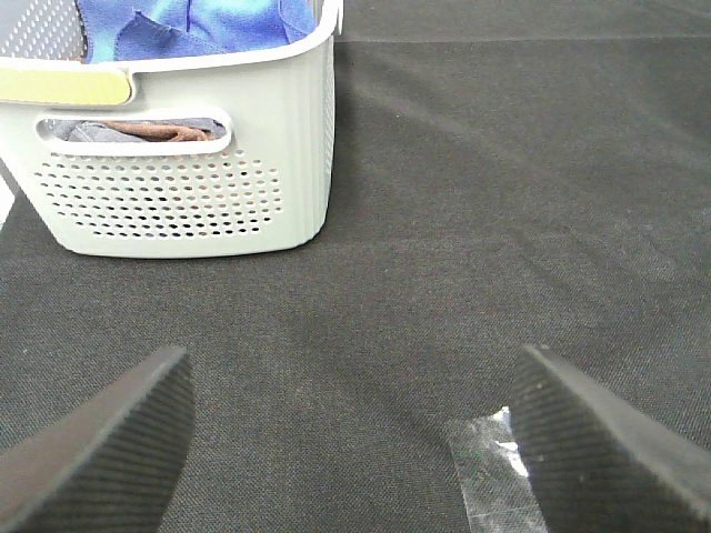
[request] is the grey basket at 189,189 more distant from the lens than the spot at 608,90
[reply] Nope
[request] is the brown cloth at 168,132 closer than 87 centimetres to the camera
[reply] Yep
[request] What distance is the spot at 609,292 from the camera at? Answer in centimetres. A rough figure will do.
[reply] 44 centimetres
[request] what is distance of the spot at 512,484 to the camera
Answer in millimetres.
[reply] 344 millimetres
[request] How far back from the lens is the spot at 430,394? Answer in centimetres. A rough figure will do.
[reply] 38 centimetres
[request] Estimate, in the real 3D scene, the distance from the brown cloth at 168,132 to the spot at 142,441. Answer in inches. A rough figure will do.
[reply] 14 inches
